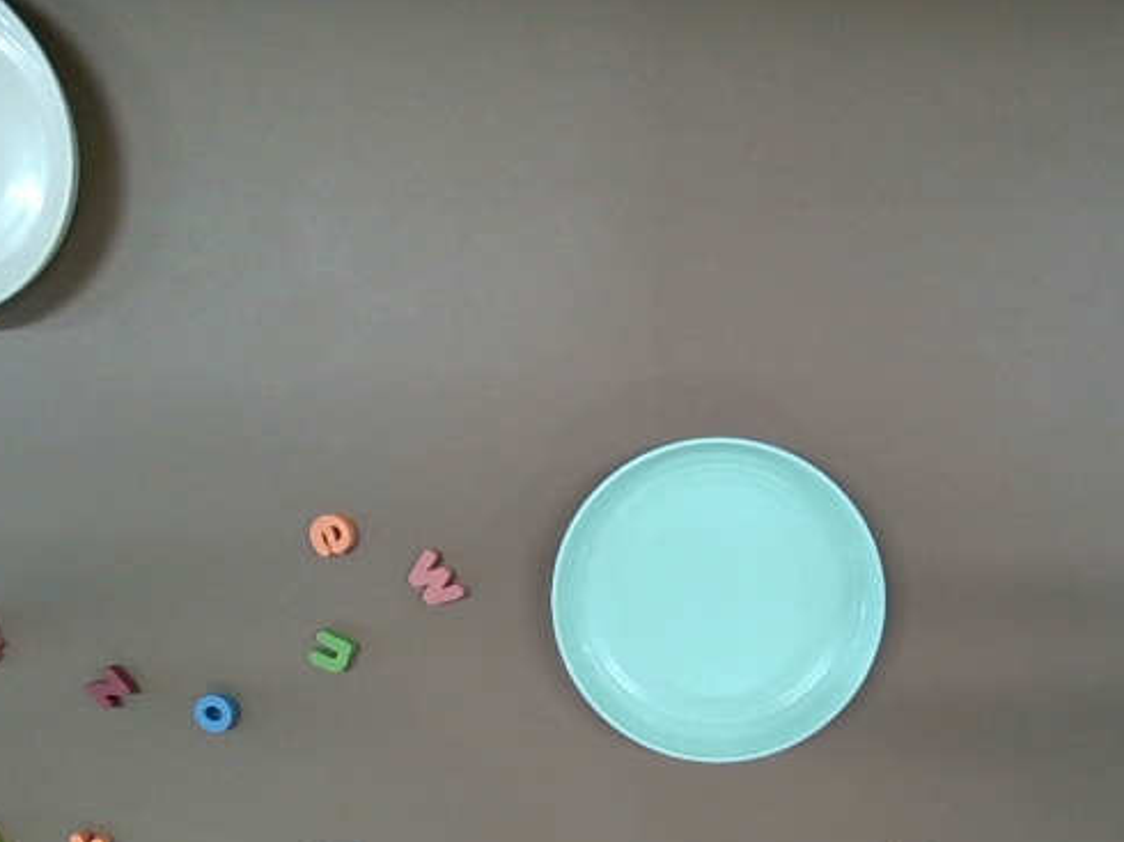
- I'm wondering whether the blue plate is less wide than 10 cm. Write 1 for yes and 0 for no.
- 0
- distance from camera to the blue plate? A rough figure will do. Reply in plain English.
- In this image, the depth of the blue plate is roughly 55 cm.
